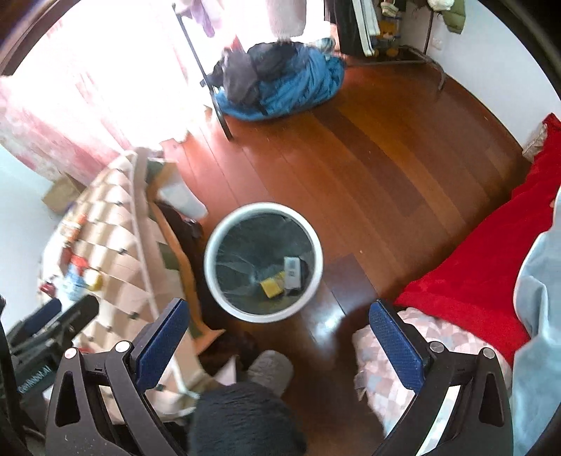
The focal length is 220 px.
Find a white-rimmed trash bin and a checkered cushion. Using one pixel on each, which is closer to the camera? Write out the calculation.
White-rimmed trash bin: at (211, 266), depth ≈ 45.2 cm
Checkered cushion: at (382, 369), depth ≈ 24.6 cm
Compare the depths: 24.6 < 45.2
Answer: checkered cushion
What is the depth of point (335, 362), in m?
0.574
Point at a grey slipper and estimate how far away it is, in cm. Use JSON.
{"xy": [269, 369], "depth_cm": 54.3}
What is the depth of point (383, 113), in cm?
81.7
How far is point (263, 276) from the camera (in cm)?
67.3
